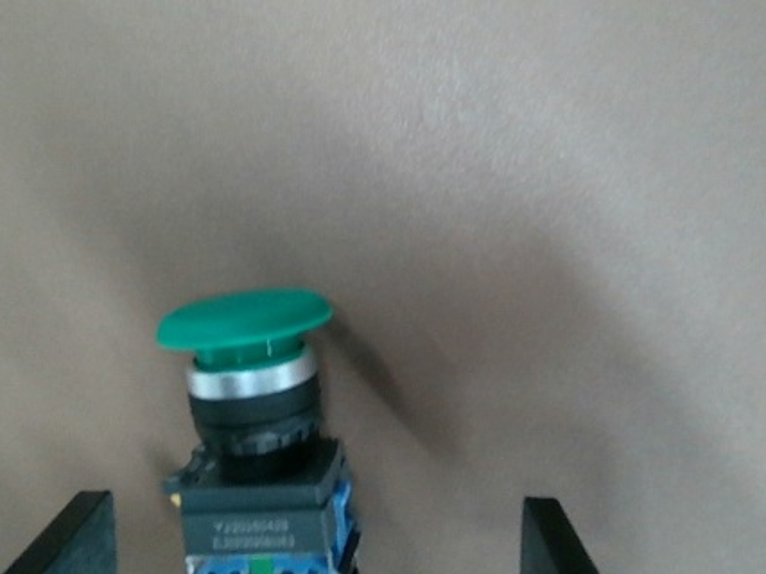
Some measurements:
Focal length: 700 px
Across and up/down, how far is the green cap at (244,329) from where the TCP is pointing? Answer in mm. -> Left by 15 mm and up by 48 mm
